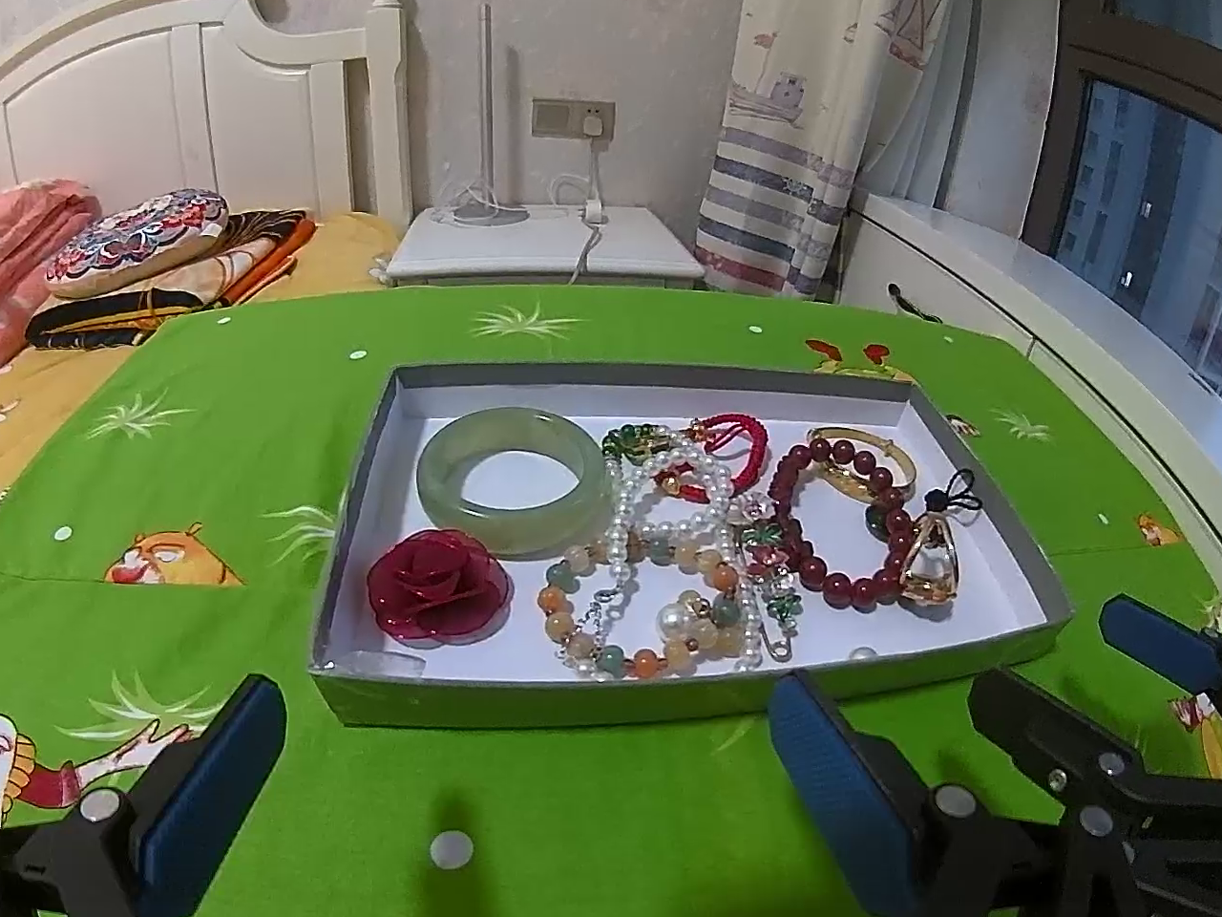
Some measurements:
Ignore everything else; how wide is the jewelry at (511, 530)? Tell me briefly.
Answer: roughly 76 millimeters
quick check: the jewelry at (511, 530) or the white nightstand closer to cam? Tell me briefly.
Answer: Pretty sure it's the jewelry.
